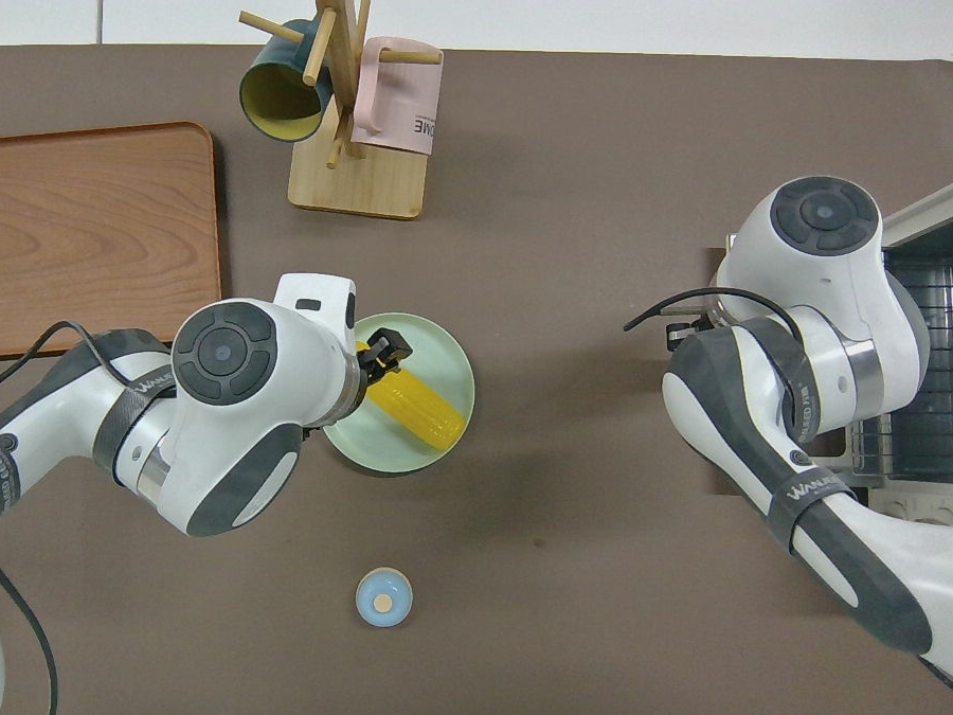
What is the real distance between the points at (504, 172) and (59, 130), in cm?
54.2
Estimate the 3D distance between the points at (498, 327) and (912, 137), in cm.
56.2
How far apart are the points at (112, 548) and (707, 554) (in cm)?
69.0
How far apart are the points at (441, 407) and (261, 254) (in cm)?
28.7
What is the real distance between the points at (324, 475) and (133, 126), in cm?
48.1
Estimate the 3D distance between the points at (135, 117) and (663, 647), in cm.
88.7
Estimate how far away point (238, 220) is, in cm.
87.3
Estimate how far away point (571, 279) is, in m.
0.870
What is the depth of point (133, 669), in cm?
81.7
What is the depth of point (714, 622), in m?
0.831
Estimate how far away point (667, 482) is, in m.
0.844
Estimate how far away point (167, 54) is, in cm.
88.2
